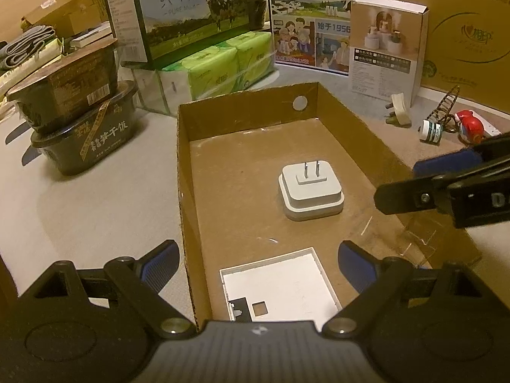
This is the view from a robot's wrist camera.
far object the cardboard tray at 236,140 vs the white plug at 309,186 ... The cardboard tray.
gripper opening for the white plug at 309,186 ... 2.4 inches.
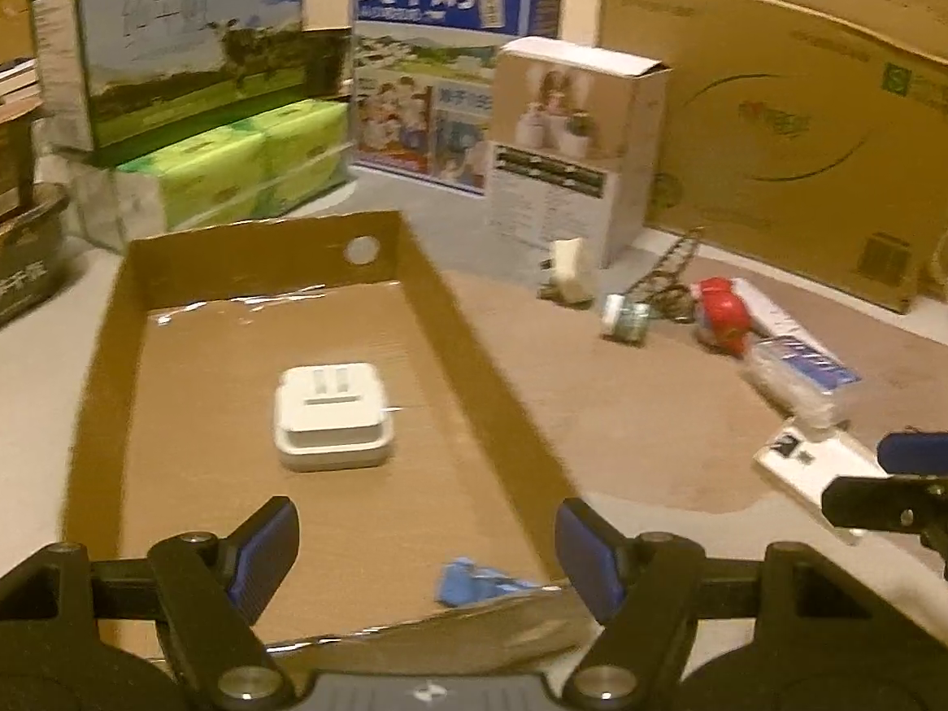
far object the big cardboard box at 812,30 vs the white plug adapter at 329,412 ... The big cardboard box.
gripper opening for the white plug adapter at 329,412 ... 2.5 inches.
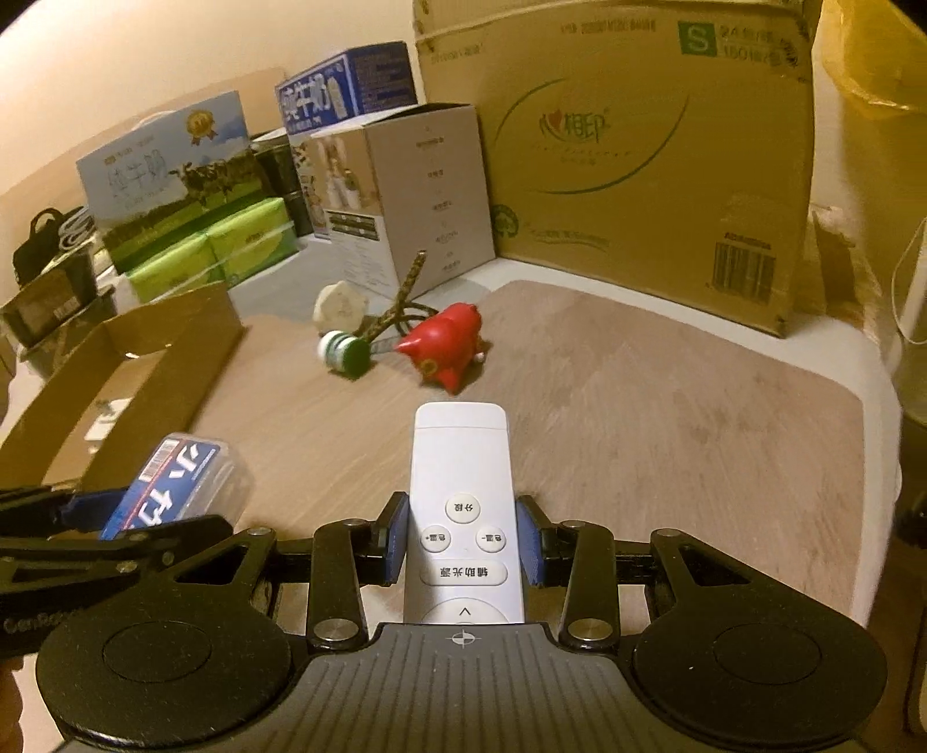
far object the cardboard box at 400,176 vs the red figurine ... The cardboard box.
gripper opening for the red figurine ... 1.7 inches.
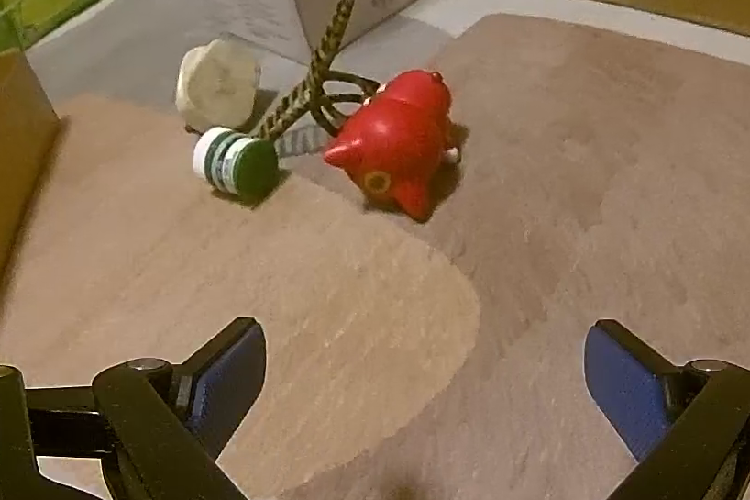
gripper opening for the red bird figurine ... 1.7 inches.
